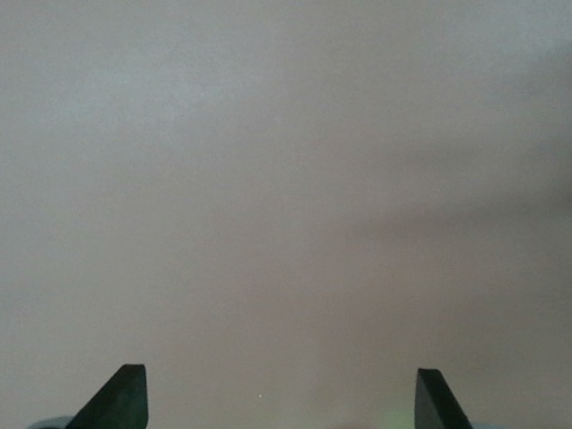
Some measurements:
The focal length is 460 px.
How far is the spot at pixel <2, 352> from me, looking through this camera in cm?
=> 73.8
How far is the spot at pixel <422, 212> from me, looking through this camera in cm?
=> 65.4
How far is the spot at pixel <249, 400> from me, looking through this camera in cm?
=> 73.5
